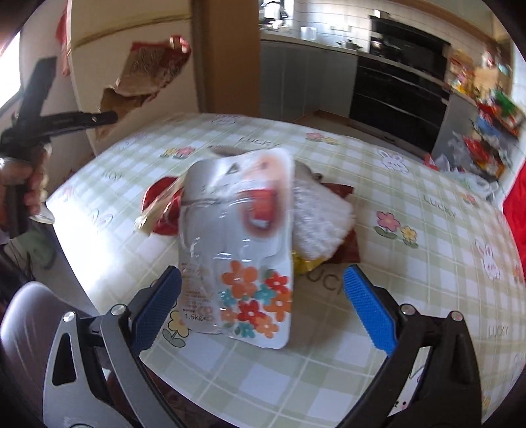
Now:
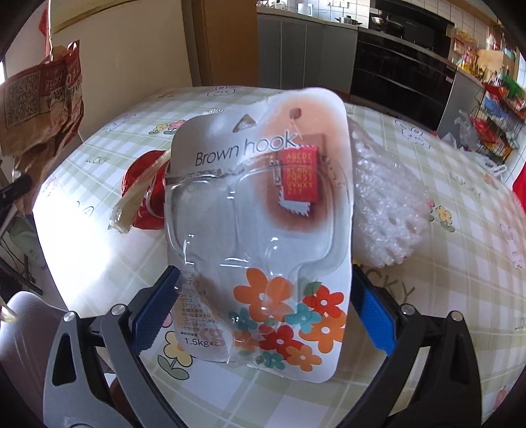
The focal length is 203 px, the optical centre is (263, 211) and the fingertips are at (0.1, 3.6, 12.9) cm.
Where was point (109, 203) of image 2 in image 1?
[126, 215]
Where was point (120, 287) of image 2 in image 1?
[136, 279]
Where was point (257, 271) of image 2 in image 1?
[237, 262]
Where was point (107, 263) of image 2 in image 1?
[126, 261]
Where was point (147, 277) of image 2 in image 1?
[158, 273]
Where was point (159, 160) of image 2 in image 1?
[173, 184]
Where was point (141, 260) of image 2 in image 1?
[154, 259]
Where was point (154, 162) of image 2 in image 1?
[169, 186]
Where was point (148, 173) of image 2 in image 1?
[165, 194]
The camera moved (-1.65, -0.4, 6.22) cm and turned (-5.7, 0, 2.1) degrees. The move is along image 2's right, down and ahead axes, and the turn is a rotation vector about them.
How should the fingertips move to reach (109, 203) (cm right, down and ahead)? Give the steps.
In image 1: (126, 215)
Lens distortion: too large to triangulate
Depth ≈ 20.7 cm
Right of the camera ≈ -20.0 cm
Down from the camera ≈ -0.9 cm
Offset = (right, down, depth) - fingertips = (-20.0, -0.9, 20.7) - (0.1, 3.6, 12.9) = (-20.1, -4.5, 7.8) cm
Between the fingers? no
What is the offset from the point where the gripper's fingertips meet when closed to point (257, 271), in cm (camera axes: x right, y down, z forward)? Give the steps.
In image 1: (237, 262)
Lens distortion: small
Without the rotation = (237, 262) rotated by (5.7, 0, -2.1) degrees = (239, 242)
Shift in y = 242 - 271 = -29 px
Pixels from centre = 242 - 211 = 31 px
Depth = (focal length * move down - pixels from centre * move ahead) / shift = (203 * (-0.4) - 31 * 6.22) / (-29) = (-81.2 - 192.82) / (-29) = -274.02 / (-29) = 9.4 cm
Right of the camera = (x - centre x) * depth / focal length = (257 - 263) * 9.4 / 203 = -0.3 cm
Down from the camera = (y - centre y) * depth / focal length = (271 - 211) * 9.4 / 203 = 2.8 cm
Offset = (right, down, depth) - fingertips = (-0.3, 2.8, 9.4) - (0.1, 3.6, 12.9) = (-0.4, -0.8, -3.5) cm
Between the fingers? maybe
